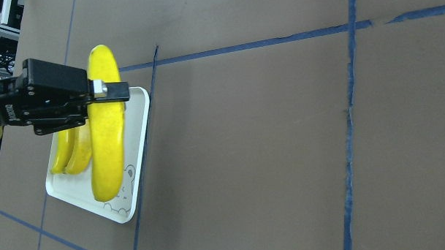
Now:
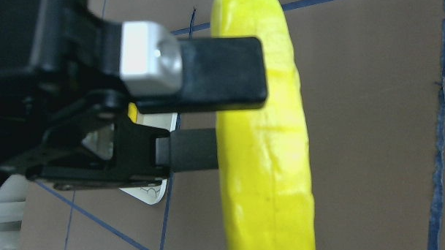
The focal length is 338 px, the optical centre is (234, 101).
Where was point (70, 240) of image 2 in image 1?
out of view
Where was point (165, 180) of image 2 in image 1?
[135, 199]
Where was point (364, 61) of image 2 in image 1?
[295, 94]
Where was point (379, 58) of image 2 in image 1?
[306, 91]
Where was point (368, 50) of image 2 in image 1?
[298, 85]
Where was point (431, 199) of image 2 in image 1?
[345, 199]
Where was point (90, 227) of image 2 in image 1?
out of view
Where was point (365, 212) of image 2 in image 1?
[300, 213]
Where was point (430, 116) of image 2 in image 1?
[342, 136]
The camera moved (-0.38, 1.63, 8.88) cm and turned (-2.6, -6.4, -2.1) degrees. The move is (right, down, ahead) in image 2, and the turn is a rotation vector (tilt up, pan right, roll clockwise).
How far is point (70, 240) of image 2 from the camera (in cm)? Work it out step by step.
Match in image 1: out of view, so can't triangulate
Depth by eye ≈ 81.9 cm
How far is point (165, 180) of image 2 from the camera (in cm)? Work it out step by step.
Match in image 1: (135, 199)
Lens distortion: small
With the camera's turn undone = (135, 199) rotated by (2.6, 6.4, 2.1) degrees = (173, 177)
Parallax in x = 173 - 165 = 8 px, too small to triangulate
Depth by eye ≈ 58.0 cm
